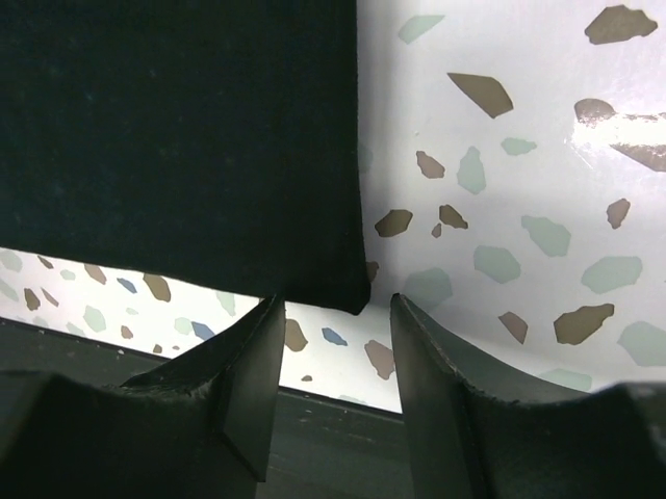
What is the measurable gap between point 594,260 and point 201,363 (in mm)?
110

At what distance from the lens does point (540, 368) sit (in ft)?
0.470

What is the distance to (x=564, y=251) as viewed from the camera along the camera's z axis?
0.120m

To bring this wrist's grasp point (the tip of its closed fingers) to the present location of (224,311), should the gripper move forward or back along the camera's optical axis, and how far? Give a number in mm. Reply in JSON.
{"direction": "forward", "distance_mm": 38}

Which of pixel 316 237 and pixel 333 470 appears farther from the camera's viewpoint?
pixel 333 470

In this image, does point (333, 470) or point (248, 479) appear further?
point (333, 470)

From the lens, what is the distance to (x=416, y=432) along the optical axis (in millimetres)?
100

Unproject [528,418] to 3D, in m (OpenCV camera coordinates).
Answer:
(0.021, 0.018, 0.046)

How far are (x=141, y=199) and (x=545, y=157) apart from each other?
14.4cm

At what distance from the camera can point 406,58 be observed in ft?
0.358

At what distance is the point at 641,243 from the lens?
0.111 metres

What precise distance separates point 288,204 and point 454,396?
0.295 feet

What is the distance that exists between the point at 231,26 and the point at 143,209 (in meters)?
0.083

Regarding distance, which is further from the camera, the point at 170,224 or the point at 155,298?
the point at 155,298

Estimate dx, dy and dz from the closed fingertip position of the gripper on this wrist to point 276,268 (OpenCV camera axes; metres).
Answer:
(-0.023, -0.013, 0.006)

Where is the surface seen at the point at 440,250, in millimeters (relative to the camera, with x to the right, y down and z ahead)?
(32, -2, 134)

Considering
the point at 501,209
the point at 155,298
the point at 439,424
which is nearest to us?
the point at 439,424

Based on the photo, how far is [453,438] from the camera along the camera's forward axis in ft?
0.222

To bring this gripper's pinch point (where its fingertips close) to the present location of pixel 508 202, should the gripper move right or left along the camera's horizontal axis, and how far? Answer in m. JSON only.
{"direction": "right", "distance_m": 0.050}

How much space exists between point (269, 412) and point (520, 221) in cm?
9.1

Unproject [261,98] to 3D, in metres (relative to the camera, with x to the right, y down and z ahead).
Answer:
(-0.024, -0.047, 0.122)

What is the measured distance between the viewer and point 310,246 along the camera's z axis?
14.5 cm

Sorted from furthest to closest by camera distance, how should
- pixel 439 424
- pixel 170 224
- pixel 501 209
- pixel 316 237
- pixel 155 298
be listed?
pixel 155 298 → pixel 170 224 → pixel 316 237 → pixel 501 209 → pixel 439 424

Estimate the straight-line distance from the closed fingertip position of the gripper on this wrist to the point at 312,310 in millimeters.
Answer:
21

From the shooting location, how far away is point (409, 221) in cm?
13.3

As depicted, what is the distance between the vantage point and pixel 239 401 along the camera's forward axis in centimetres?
8.2

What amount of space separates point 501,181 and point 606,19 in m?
0.043
